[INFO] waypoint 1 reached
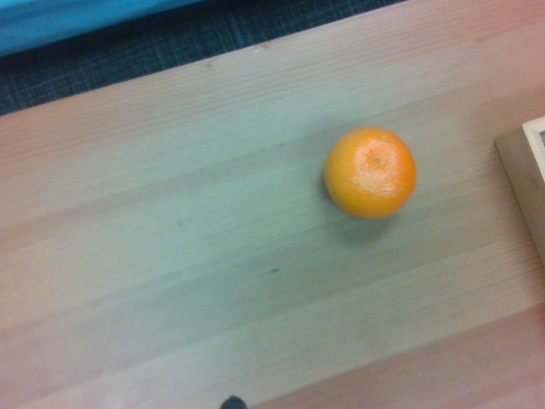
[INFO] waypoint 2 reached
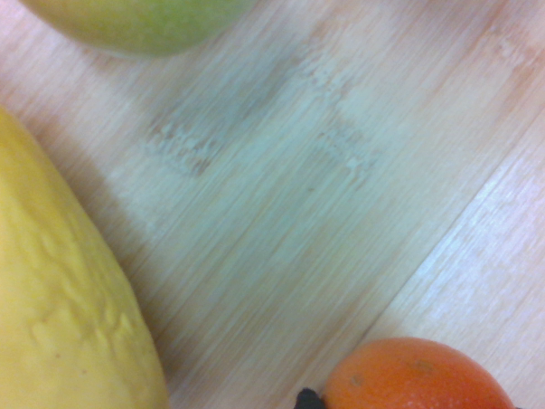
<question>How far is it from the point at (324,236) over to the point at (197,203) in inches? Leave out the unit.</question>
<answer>1.6</answer>
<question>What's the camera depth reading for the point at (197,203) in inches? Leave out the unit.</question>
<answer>6.3</answer>
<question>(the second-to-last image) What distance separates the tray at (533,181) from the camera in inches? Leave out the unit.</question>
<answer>12.5</answer>
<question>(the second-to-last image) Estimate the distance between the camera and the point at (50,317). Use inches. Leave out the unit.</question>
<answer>12.5</answer>
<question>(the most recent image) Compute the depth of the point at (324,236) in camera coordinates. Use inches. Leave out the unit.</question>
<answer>6.6</answer>
